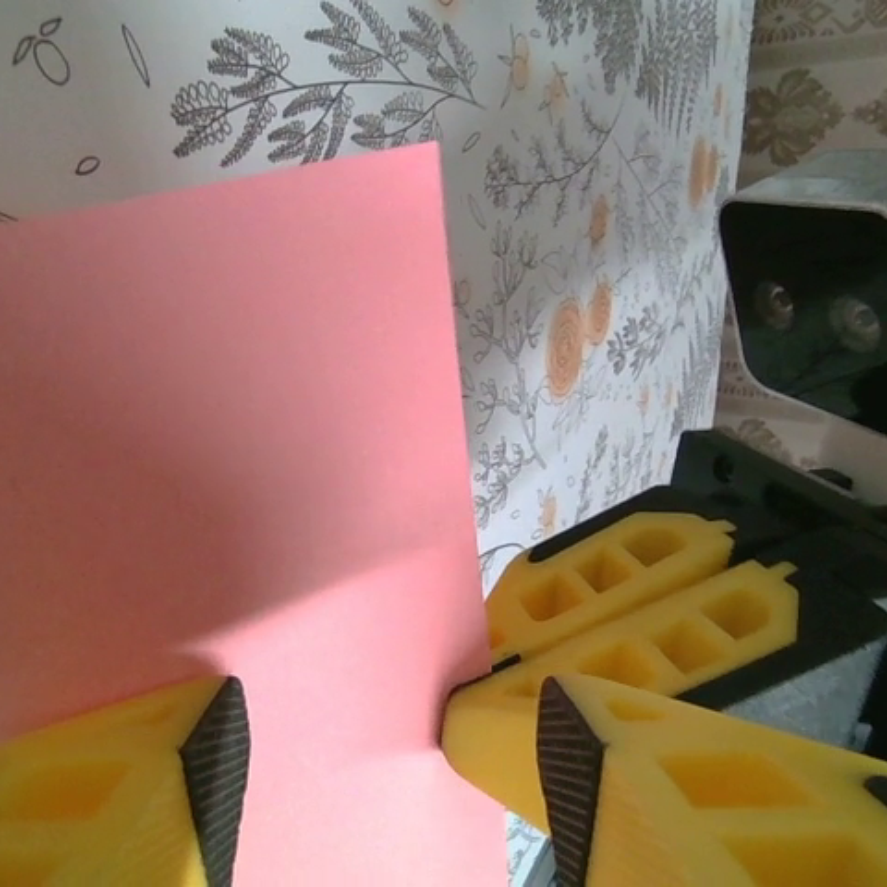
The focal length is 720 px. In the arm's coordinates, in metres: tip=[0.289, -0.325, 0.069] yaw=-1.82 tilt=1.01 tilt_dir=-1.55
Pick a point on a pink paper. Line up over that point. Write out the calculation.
Pink paper: at (128, 448)
Going straight down, the gripper lands at: (303, 675)
Offset right in the image ≈ -0.021 m
Offset up in the image ≈ 0.036 m
Image right, in the arm's axes = (cos(yaw), sin(yaw)) = (cos(-1.82), sin(-1.82)) = (-0.247, -0.969)
Image up, in the arm's axes = (-sin(yaw), cos(yaw)) = (0.969, -0.247)
Move = offset right × image right + offset up × image up = -0.021 × (-0.247, -0.969) + 0.036 × (0.969, -0.247) = (0.040, 0.011) m
Goal = tip + move = (0.289, -0.325) + (0.040, 0.011) = (0.329, -0.314) m
Distance to move = √(0.040² + 0.011²) = 0.041 m
Lined up before the move (within 0.02 m)? 0.041 ≥ 0.02, so no
